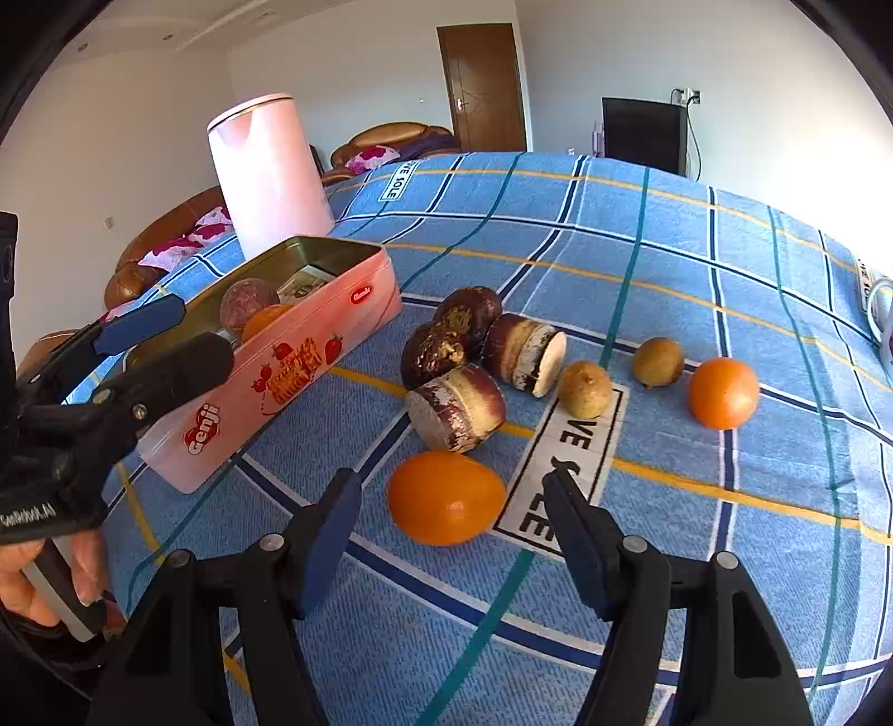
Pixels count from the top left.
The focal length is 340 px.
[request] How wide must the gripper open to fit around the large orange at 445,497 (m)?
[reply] Around 0.040 metres
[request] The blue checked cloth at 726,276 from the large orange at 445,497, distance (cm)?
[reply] Around 30.3 centimetres
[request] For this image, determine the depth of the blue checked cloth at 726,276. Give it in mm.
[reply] Around 220 millimetres
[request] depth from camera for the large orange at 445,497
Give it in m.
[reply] Around 0.107 metres
